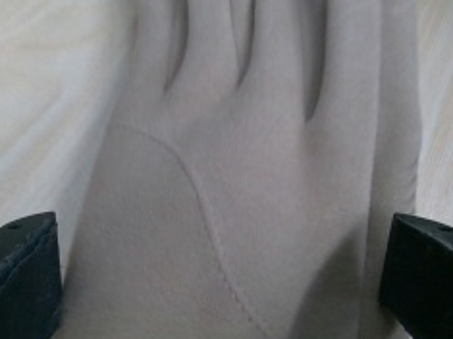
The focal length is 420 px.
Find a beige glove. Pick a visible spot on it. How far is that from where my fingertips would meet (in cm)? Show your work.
Where the fingertips would meet: pixel (220, 237), depth ≈ 11.4 cm
Beige glove: pixel (228, 338), depth ≈ 10.1 cm
Forward = object depth - fingertip depth = 10.1 - 11.4 = -1.3 cm
Right of the fingertips ≈ 0.1 cm
Down from the fingertips ≈ 2.4 cm
Distance = √(forward² + right² + down²) = √((-1.3)² + 0.1² + 2.4²) = 2.7 cm
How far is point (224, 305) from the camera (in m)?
0.106
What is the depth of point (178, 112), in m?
0.139
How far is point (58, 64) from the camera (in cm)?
15.0
